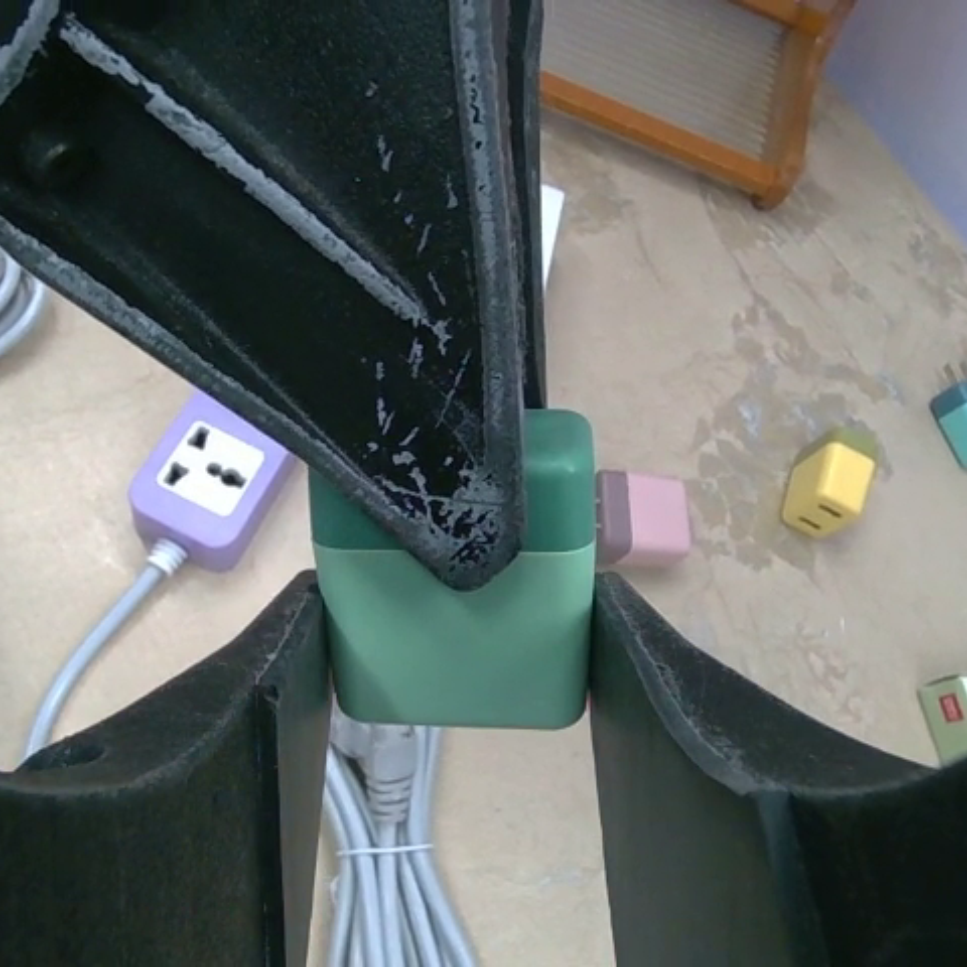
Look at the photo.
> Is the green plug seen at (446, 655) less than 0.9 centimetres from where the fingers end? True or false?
False
